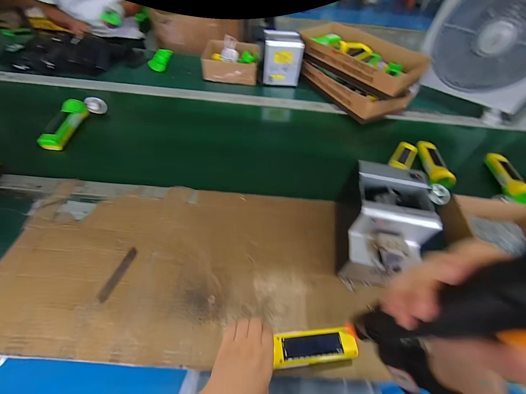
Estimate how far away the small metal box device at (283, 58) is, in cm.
85.1
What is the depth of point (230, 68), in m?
0.863
